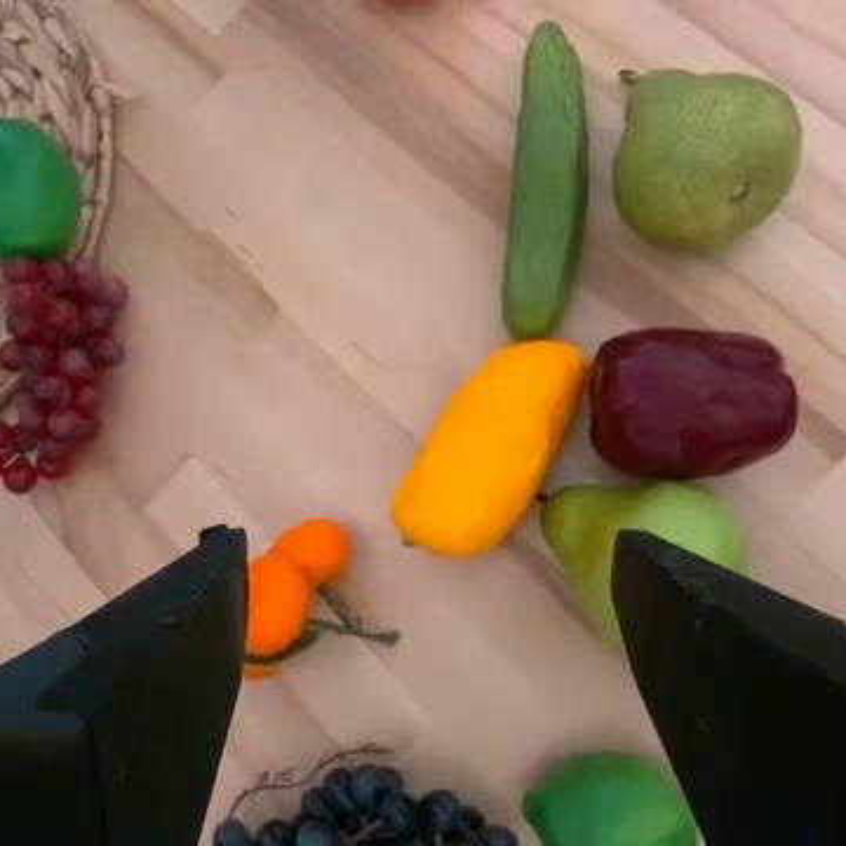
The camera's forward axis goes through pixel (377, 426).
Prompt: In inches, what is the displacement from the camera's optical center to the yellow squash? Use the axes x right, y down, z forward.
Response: (1.7, 1.1, 13.2)

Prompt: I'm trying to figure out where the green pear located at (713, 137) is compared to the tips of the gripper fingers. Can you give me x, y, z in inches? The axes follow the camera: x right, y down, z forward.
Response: (5.2, -5.5, 8.1)

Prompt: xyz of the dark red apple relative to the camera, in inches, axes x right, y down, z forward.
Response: (5.2, -0.7, 12.3)

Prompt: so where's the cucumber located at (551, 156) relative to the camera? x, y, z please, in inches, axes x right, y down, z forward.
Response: (3.5, -5.2, 14.5)

